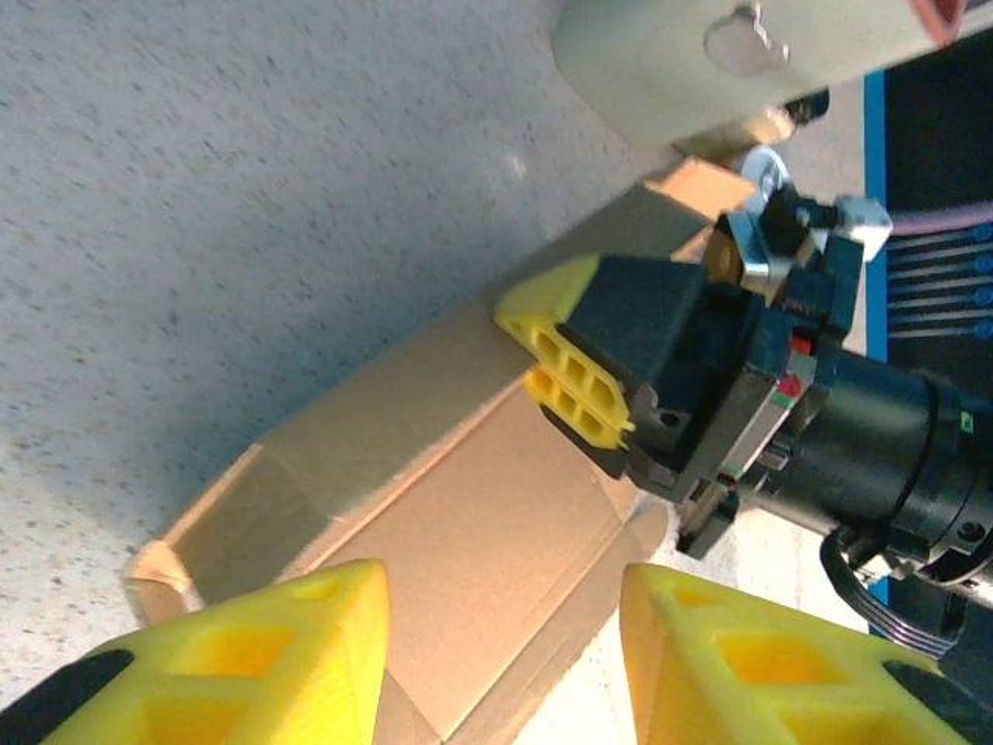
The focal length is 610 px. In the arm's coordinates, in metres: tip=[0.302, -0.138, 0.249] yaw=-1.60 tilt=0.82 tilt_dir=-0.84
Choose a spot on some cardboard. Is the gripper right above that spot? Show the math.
Cardboard: at (442, 407)
Where the gripper would land: (308, 514)
Offset right in the image ~ 0.042 m
Offset up in the image ~ 0.029 m
Image right, in the arm's axes = (cos(yaw), sin(yaw)) = (cos(-1.60), sin(-1.60)) = (-0.029, -1.000)
Image up, in the arm's axes = (-sin(yaw), cos(yaw)) = (1.000, -0.029)
Move = offset right * image right + offset up * image up = 0.042 * (-0.029, -1.000) + 0.029 * (1.000, -0.029) = (0.028, -0.043) m
Goal = tip + move = (0.302, -0.138) + (0.028, -0.043) = (0.330, -0.181) m
Distance to move = sqrt(0.028**2 + (-0.043)**2) = 0.051 m
Lined up (within 0.02 m)? 0.051 >= 0.02, so no
